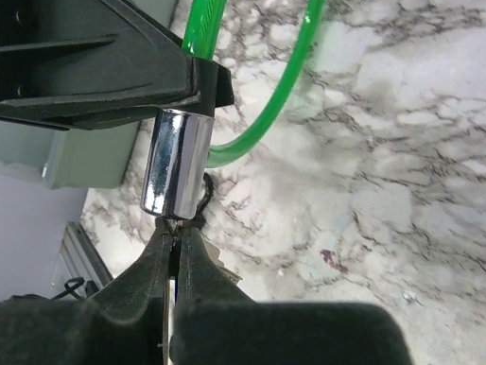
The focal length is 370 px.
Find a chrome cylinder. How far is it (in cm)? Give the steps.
Location: (181, 140)
Opposite edges: (166, 218), (186, 112)
Apparent size = √((186 - 166)² + (218 - 112)²) = 108 px
Physical size ≈ 3.8 cm
Depth = focal length · physical size / apparent size = 370 · 3.8 / 108 = 13.0 cm
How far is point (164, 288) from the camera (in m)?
0.09
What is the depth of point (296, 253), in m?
0.29
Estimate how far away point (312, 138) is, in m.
0.30
